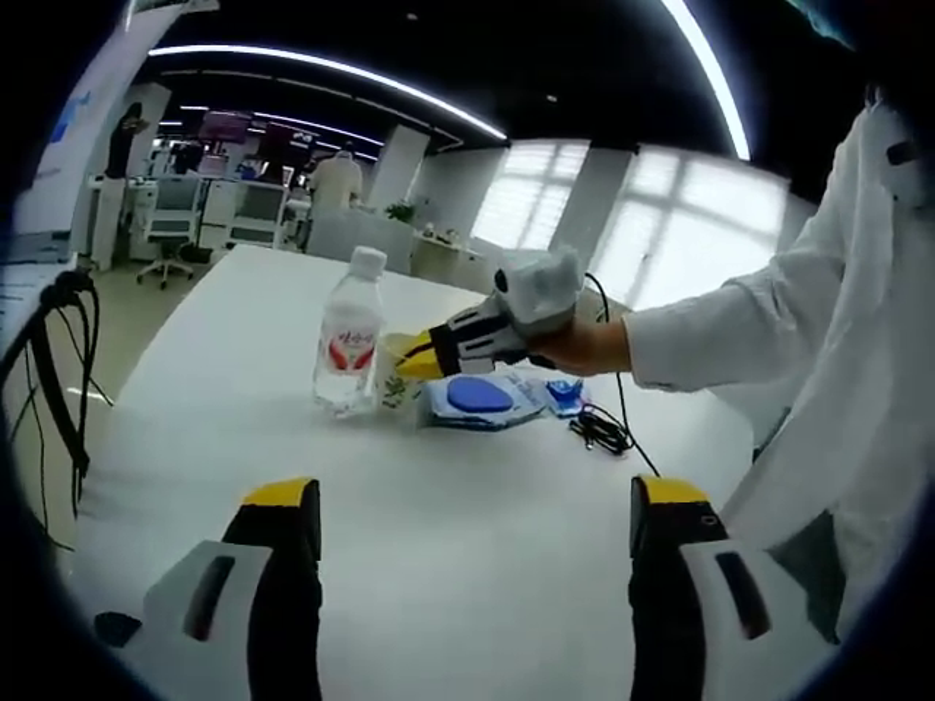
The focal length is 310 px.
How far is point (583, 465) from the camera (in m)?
0.394
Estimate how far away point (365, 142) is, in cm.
497.0
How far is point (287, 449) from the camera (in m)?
0.232
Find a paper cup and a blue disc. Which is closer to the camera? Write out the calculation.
Paper cup: at (398, 393), depth ≈ 32.2 cm
Blue disc: at (472, 395), depth ≈ 44.0 cm
Depths: 32.2 < 44.0
Closer: paper cup
